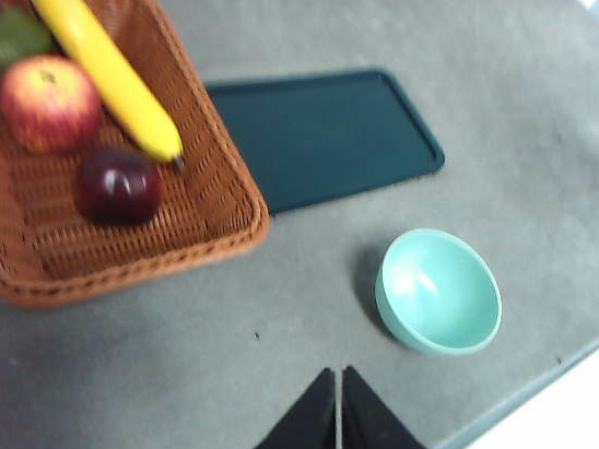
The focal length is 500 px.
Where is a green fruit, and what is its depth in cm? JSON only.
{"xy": [12, 39], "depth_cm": 38.8}
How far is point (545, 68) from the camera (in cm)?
81.4
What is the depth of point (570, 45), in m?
0.885
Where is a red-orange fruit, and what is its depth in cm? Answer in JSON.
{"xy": [50, 101], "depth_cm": 36.2}
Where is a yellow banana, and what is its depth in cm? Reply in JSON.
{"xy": [112, 75], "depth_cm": 42.0}
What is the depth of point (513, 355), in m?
0.508
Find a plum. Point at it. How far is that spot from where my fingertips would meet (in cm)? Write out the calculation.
Where the fingertips would meet: pixel (343, 382), depth ≈ 12.3 cm
Plum: pixel (116, 187), depth ≈ 35.5 cm
Ahead = object depth - fingertip depth = 35.5 - 12.3 = 23.2 cm
Right of the fingertips ≈ -16.0 cm
Down from the fingertips ≈ -8.4 cm
Straight-line distance = √(ahead² + right² + down²) = √(23.2² + (-16.0)² + (-8.4)²) = 29.4 cm
